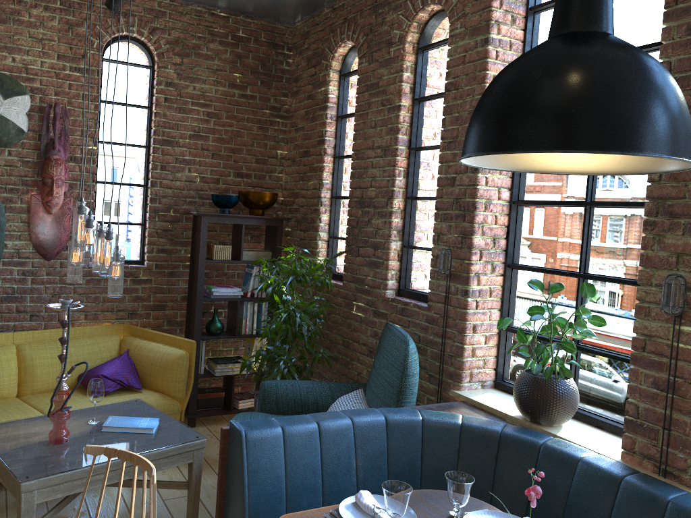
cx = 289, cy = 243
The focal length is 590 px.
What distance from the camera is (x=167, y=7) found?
4621 mm

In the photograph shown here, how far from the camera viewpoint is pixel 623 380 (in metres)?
2.65

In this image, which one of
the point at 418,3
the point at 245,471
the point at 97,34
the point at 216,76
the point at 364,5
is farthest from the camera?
the point at 216,76

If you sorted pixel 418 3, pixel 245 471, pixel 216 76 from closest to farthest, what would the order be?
pixel 245 471
pixel 418 3
pixel 216 76

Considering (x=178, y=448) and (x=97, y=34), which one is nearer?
(x=178, y=448)

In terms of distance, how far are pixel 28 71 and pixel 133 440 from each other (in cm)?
275

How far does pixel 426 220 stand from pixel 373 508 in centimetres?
200

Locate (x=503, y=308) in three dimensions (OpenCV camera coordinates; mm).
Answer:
(1162, 352, 3226)

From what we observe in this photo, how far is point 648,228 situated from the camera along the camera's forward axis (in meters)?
2.28

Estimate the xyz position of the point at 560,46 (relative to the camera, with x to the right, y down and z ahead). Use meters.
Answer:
(0.61, -0.44, 1.34)

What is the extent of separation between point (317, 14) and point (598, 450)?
367 centimetres

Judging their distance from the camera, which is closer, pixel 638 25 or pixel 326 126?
pixel 638 25

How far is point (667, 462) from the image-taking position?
2.18 meters

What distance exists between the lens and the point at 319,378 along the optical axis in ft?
14.7

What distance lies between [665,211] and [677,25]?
0.69 metres

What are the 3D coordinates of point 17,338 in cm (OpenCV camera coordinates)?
(-188, 65, 411)

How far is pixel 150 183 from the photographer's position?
468 centimetres

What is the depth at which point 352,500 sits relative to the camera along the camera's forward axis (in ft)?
7.07

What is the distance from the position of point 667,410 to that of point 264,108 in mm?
3722

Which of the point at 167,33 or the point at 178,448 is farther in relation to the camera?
the point at 167,33

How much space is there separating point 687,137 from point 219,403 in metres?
4.06

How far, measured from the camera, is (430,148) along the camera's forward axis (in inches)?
143

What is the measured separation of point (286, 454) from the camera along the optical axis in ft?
7.98
